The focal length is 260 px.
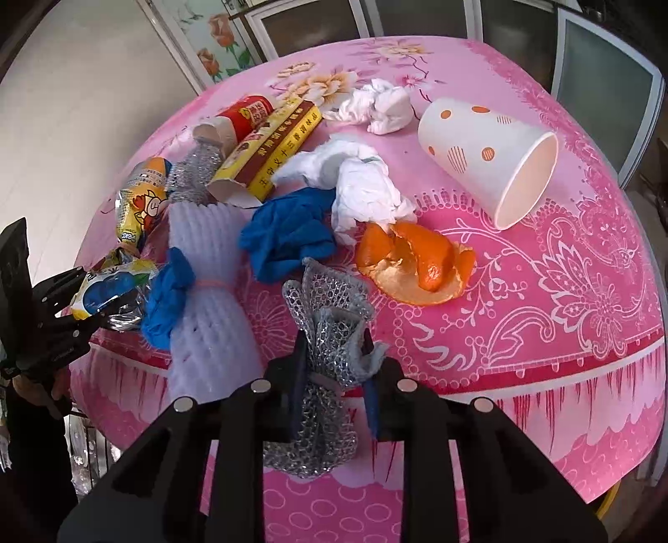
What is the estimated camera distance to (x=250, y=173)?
17.6 cm

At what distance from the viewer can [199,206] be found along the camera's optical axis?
0.546ft

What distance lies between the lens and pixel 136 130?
97.7 centimetres

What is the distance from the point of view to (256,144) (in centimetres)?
18.4

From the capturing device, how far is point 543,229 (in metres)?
0.132

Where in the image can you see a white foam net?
(208, 267)

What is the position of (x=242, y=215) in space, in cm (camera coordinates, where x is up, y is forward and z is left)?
(4.3, 18.4, 6.9)

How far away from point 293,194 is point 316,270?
56 millimetres

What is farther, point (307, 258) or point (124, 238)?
point (124, 238)

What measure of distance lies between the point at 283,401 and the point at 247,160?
17.1 centimetres

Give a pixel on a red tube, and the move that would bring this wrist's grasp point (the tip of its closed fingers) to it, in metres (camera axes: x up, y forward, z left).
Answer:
[246, 113], offset (0.195, 0.082, 0.089)

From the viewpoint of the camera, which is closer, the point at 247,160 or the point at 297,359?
the point at 297,359

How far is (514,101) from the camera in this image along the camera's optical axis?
19.8 cm

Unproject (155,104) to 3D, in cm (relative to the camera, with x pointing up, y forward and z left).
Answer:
(103.4, 103.9, 110.5)

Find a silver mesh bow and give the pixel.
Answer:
(329, 334)

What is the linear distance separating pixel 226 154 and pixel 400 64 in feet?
0.978

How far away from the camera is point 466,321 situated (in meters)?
0.125

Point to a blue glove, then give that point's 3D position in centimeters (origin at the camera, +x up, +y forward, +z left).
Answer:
[287,234], at (2.1, 14.1, 2.6)

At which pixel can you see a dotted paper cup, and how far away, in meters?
(488, 150), 0.108 meters

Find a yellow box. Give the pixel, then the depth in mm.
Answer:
(271,150), 187 mm

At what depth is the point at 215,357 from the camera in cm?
11.7

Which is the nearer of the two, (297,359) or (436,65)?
(297,359)

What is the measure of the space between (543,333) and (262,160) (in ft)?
0.743
